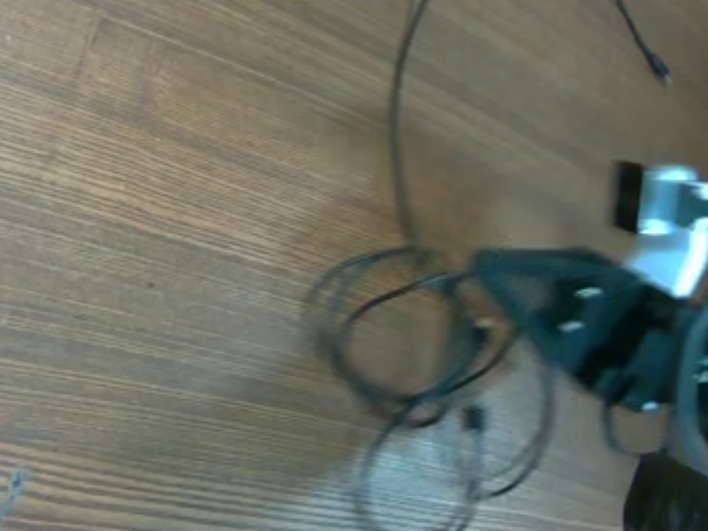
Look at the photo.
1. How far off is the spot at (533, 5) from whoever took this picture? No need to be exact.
about 52 centimeters
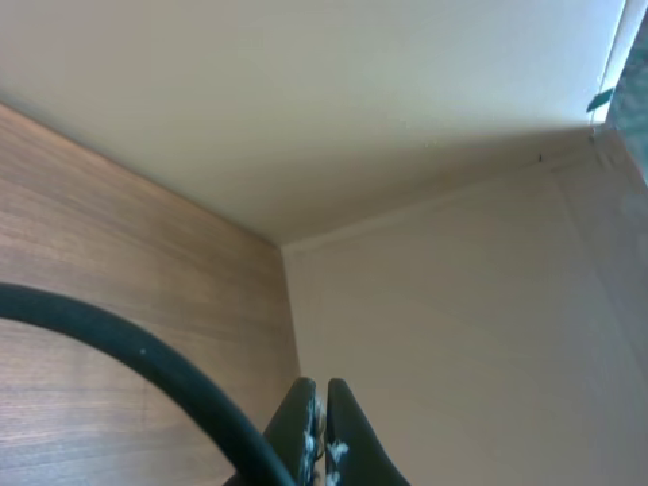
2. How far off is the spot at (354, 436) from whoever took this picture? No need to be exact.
about 7 centimeters
